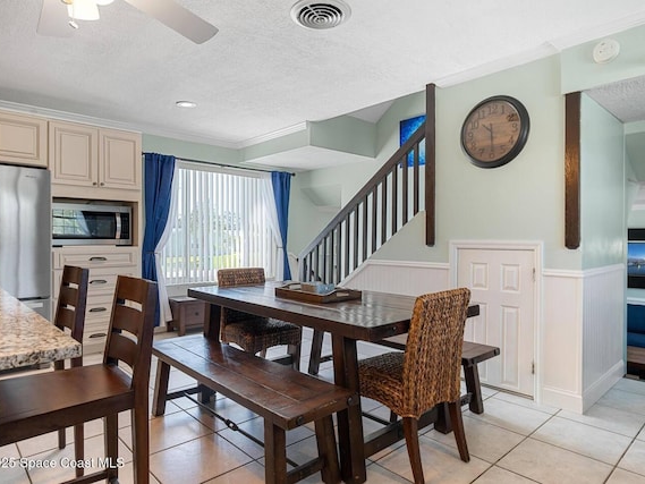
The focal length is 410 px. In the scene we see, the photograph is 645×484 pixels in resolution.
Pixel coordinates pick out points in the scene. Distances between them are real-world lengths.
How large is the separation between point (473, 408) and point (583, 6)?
2.60 m

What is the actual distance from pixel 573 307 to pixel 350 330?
1856mm

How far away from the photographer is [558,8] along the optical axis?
2.35 m

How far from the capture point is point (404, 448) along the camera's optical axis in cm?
237

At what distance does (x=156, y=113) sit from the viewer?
451cm

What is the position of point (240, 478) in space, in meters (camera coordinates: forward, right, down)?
(2.08, -0.41, 1.19)

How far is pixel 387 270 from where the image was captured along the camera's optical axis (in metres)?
4.02

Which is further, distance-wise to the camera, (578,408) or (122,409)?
(578,408)

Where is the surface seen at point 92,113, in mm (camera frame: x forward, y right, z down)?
(4516, -2464, -1375)

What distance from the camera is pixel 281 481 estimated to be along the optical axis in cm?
177

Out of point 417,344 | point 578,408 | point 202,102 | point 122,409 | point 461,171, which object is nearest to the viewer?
point 122,409

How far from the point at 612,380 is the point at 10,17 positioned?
498 cm

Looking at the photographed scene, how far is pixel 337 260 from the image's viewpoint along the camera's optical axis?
4.61 meters

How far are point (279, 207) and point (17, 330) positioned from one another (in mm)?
5123

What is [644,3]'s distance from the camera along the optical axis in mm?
2275

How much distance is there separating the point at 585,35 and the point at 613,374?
263 cm

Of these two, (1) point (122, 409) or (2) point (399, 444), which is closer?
(1) point (122, 409)

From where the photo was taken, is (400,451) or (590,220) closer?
(400,451)

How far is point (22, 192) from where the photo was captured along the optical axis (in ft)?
12.3

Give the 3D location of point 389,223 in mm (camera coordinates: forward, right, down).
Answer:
(5740, 942, -253)

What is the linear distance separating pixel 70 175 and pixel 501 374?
4.29 m

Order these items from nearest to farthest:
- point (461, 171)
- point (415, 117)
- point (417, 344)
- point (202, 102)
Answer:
point (417, 344) → point (461, 171) → point (202, 102) → point (415, 117)

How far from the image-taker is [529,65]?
2983 mm
